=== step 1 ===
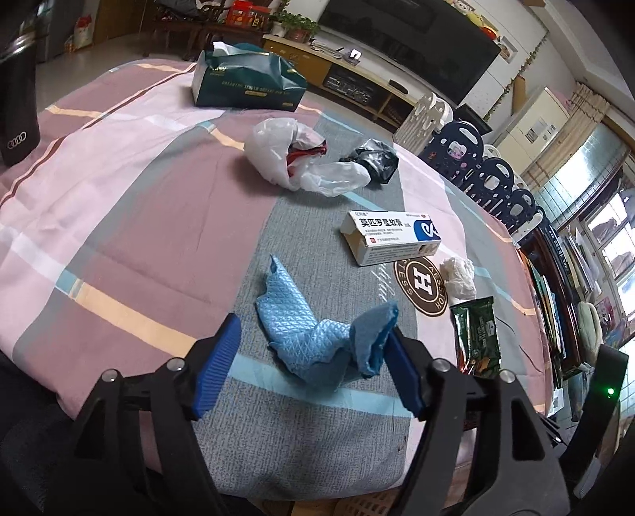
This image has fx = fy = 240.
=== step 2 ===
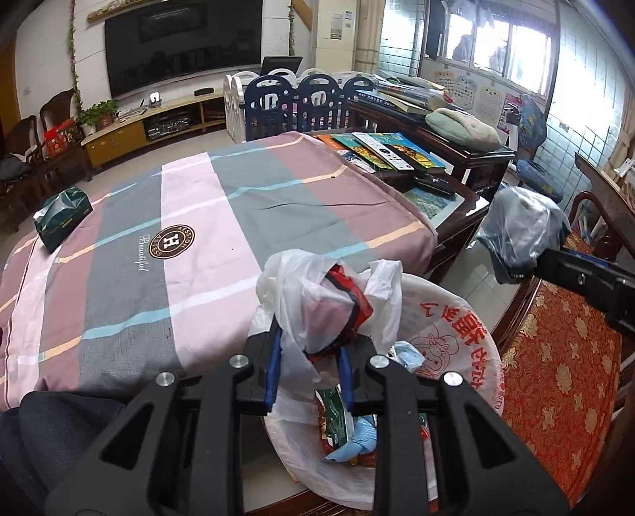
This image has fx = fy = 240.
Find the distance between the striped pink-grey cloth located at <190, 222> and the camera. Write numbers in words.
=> thirty-eight centimetres
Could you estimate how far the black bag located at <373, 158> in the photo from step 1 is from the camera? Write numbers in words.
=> twenty-eight centimetres
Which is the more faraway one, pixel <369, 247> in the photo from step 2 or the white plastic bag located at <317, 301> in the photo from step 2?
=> pixel <369, 247> in the photo from step 2
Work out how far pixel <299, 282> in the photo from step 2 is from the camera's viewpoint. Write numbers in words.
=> ten centimetres
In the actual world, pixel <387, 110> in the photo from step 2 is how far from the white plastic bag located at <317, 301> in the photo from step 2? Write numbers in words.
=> eighty-two centimetres
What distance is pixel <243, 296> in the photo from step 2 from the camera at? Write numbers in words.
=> twenty-nine centimetres
